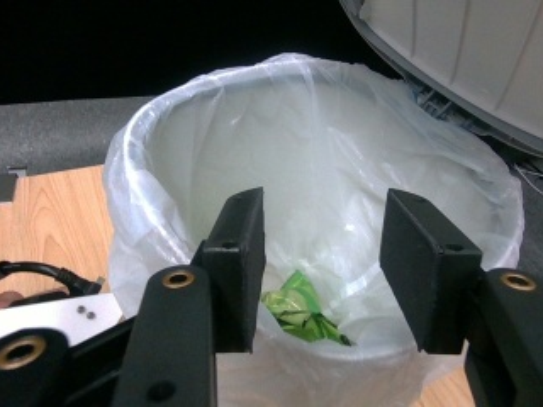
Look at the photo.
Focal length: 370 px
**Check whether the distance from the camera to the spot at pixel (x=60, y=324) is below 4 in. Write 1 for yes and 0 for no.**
0

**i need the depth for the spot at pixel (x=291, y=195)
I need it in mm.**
approximately 331 mm

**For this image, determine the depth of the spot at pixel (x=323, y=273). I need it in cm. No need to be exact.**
approximately 34 cm

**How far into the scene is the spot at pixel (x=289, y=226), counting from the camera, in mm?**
approximately 348 mm

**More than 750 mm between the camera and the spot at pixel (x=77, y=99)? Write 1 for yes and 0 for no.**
1

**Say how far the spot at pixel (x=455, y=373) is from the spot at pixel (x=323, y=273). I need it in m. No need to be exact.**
approximately 0.19 m

